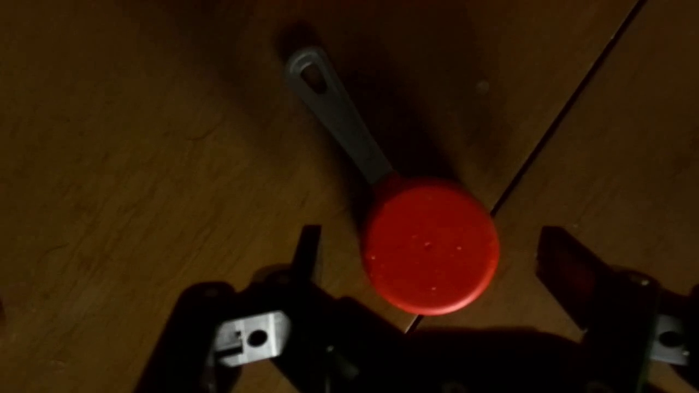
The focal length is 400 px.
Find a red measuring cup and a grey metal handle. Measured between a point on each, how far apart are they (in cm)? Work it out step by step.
Red measuring cup: at (430, 246), depth: about 14.5 cm
Grey metal handle: at (329, 101), depth: about 17.9 cm
Offset in the image plane: about 7.2 cm
Depth offset = 17.9 - 14.5 = 3.4 cm
Total distance = sqrt(offset in the image plane^2 + depth offset^2) = sqrt(7.2^2 + 3.4^2) = 8.0 cm
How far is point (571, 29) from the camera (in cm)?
17.7
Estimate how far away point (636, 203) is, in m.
0.178
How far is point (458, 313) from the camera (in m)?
0.185
